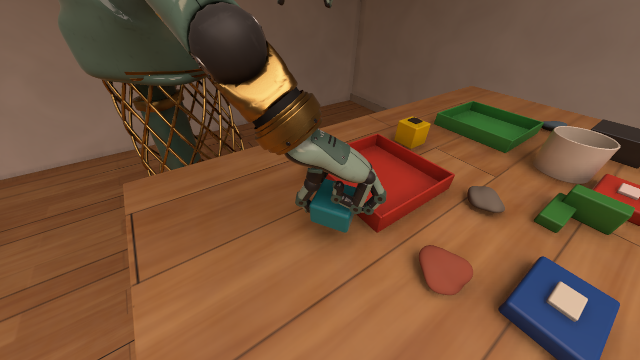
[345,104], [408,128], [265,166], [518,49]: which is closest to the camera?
[265,166]

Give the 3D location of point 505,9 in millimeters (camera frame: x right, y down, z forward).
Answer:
(1300, -1195, 1652)

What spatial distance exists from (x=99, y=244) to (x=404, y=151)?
1.652m

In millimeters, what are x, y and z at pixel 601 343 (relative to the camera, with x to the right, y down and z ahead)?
(252, 146, 211)

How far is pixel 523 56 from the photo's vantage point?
165.6cm

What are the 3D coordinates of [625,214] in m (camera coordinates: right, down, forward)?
(0.412, 0.047, 0.318)

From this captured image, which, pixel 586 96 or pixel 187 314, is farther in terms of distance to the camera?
pixel 586 96

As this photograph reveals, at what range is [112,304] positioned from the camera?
1044 millimetres

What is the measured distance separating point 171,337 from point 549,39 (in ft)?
7.676

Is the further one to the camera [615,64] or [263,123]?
[615,64]

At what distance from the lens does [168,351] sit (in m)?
0.216

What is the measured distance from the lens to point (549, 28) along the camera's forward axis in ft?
4.957

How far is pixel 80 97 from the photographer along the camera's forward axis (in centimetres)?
171.1

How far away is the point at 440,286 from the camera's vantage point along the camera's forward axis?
261 millimetres

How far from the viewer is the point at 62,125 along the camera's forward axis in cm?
173.2

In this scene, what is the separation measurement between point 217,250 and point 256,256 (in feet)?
0.171

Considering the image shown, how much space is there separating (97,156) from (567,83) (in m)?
3.494

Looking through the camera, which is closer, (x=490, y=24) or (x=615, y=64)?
(x=615, y=64)

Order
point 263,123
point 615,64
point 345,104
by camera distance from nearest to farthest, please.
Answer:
1. point 263,123
2. point 615,64
3. point 345,104

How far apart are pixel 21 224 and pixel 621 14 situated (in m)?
3.580

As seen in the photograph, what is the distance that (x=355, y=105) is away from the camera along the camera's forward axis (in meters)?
3.080

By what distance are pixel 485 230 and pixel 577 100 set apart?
6.333 feet

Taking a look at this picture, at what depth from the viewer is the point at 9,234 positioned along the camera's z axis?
1.324 metres
